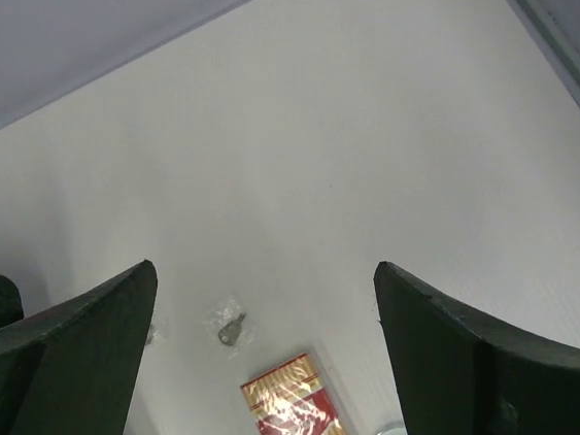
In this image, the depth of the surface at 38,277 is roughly forty-four centimetres.
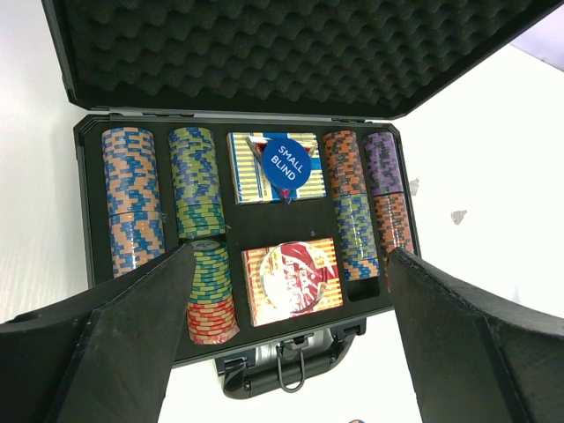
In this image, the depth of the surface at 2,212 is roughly twenty-eight centimetres.
